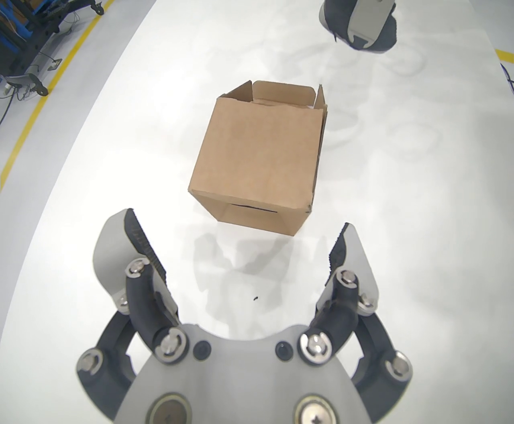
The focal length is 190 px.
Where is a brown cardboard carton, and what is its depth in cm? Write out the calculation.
Location: (255, 168)
Endpoints: (203, 142), (317, 162)
Size in pixels = √((317 - 203)² + (162 - 142)²) = 116 px
Physical size ≈ 8.0 cm
Distance = focal length · physical size / size in pixels = 190 · 8.0 / 116 = 13.1 cm
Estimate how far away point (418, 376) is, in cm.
14.6
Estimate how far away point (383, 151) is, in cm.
20.9
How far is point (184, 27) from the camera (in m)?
0.304
